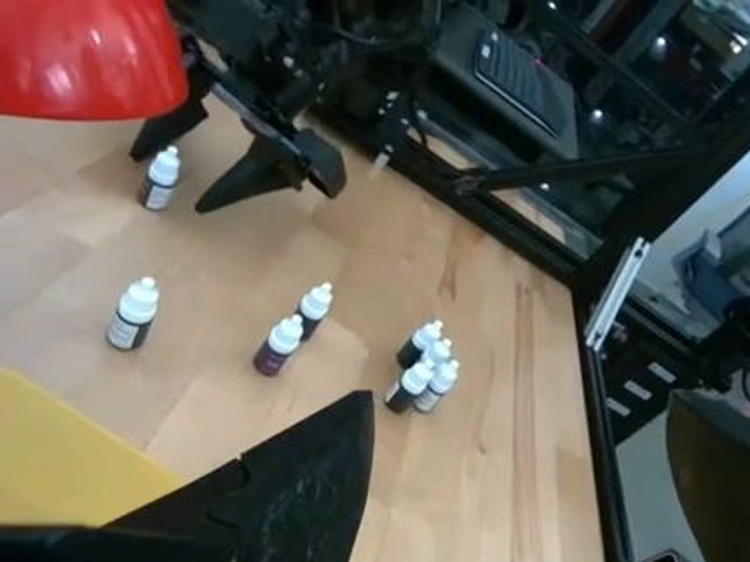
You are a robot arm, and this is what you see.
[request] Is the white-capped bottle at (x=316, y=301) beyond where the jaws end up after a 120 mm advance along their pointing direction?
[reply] yes
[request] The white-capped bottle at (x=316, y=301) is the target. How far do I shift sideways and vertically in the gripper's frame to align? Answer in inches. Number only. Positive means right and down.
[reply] [-4.0, 2.5]
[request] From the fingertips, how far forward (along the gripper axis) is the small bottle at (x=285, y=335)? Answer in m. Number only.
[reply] 0.225
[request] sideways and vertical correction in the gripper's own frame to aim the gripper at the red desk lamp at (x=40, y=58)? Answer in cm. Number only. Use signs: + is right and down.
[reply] [-13.6, -7.2]
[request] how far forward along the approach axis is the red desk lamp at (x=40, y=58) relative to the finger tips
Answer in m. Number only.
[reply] 0.090
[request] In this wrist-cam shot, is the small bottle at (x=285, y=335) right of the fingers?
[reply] no
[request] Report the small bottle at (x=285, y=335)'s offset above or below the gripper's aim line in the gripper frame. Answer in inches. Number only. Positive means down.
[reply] 2.9
